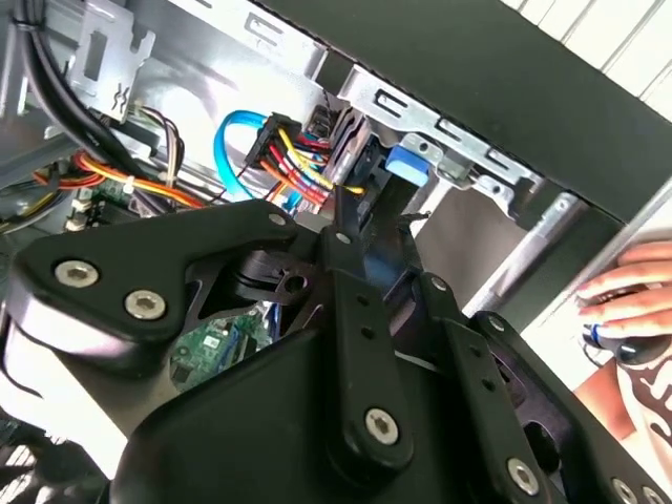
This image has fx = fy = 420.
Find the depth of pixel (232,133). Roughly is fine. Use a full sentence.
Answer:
From the viewpoint of this photo, pixel (232,133) is 31 cm away.
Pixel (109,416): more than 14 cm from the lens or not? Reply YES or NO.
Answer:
NO.
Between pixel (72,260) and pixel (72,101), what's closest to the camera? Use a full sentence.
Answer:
In the depth comparison of pixel (72,260) and pixel (72,101), the closer one is pixel (72,260).
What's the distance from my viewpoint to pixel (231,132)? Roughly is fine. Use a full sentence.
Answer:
From the viewpoint of this photo, pixel (231,132) is 31 cm away.
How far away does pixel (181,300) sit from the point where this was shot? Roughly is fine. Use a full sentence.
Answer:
The estimated depth of pixel (181,300) from the camera is 7 cm.
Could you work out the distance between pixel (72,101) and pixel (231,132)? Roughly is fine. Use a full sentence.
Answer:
The segment joining pixel (72,101) and pixel (231,132) has a length of 13 cm.
